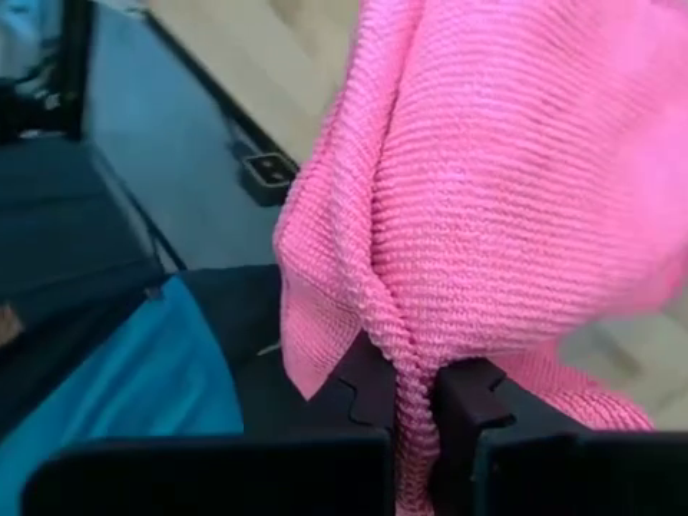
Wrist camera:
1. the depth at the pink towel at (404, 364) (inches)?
Depth: 3.2 in.
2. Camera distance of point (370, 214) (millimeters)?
Approximately 93 mm.
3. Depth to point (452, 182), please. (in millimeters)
Roughly 92 mm from the viewpoint.
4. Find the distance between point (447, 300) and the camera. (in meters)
The depth is 0.085 m.
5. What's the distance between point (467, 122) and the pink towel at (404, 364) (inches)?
The distance is about 2.0 in.
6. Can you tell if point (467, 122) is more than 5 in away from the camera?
No.
